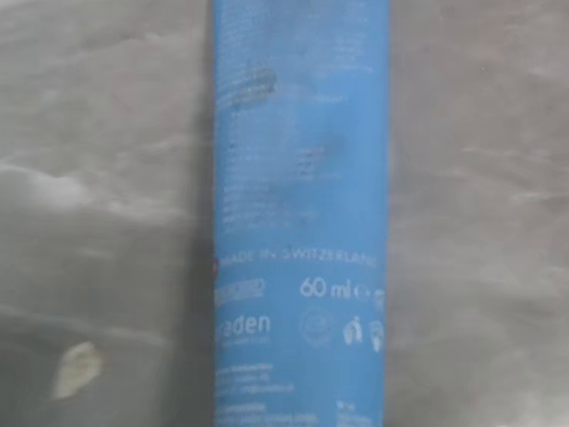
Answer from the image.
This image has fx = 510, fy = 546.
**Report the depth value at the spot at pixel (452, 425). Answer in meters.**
Approximately 0.111 meters.

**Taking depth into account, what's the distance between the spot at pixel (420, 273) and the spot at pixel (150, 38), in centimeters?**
Estimated: 8.8 centimeters.

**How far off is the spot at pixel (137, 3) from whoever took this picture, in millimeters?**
The depth is 140 millimeters.

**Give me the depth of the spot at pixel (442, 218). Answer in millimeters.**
It's 122 millimeters away.

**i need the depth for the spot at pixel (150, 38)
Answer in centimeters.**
13.8 centimeters from the camera.

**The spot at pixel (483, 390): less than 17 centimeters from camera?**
yes

